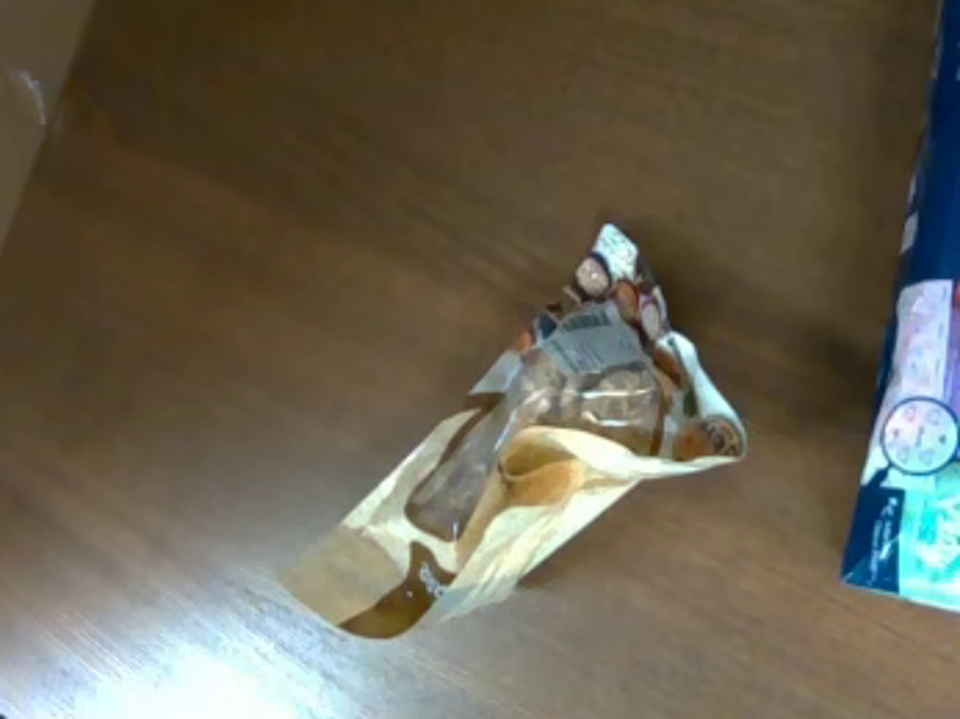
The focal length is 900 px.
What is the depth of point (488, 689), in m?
0.429
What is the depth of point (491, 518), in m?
0.374
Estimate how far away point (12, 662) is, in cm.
53.3
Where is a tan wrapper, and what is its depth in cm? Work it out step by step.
Pixel: (601, 416)
Opposite edges: (398, 635), (679, 335)
Apparent size = √((679 - 398)² + (635 - 335)²) = 411 px
Physical size ≈ 17.2 cm
Depth = focal length × physical size / apparent size = 900 × 17.2 / 411 = 37.7 cm
